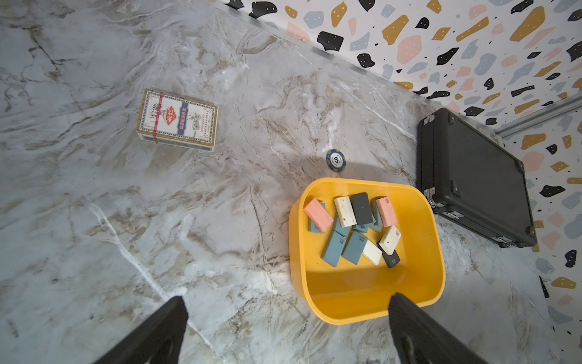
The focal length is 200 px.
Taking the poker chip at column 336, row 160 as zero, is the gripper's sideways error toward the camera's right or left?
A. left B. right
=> A
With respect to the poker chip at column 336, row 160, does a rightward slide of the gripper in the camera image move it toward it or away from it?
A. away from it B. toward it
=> B
